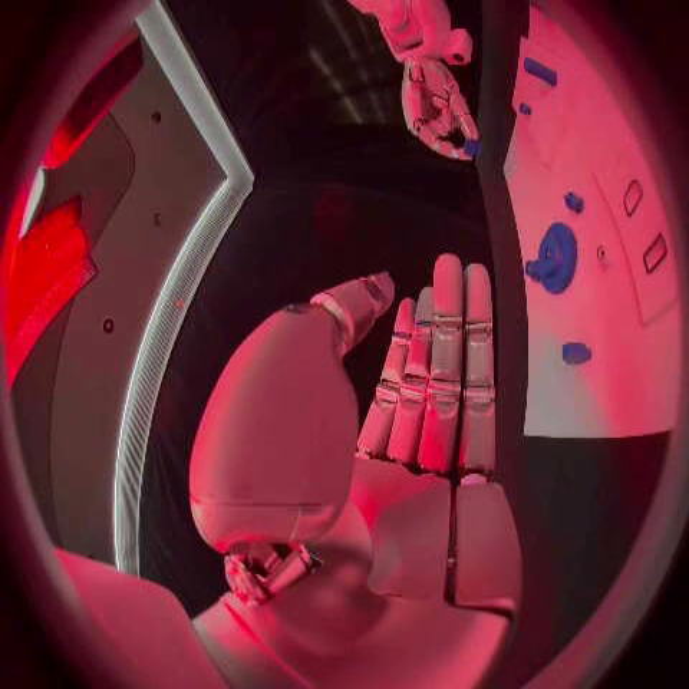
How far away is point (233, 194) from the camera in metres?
1.561

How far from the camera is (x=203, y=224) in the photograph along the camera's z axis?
1.305 meters
